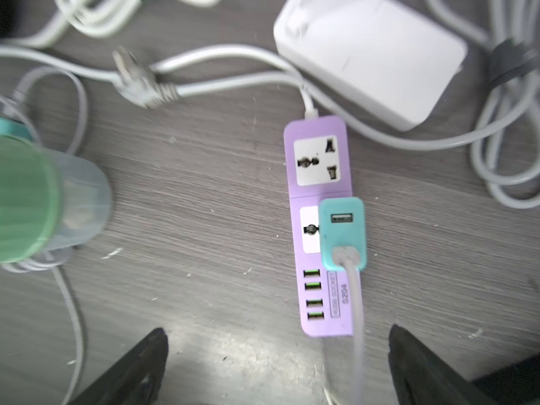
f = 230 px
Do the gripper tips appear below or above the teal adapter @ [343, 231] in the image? below
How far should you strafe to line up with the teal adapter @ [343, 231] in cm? right by 3.6
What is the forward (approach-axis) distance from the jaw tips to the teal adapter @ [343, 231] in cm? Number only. 5.7
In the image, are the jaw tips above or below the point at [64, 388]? above
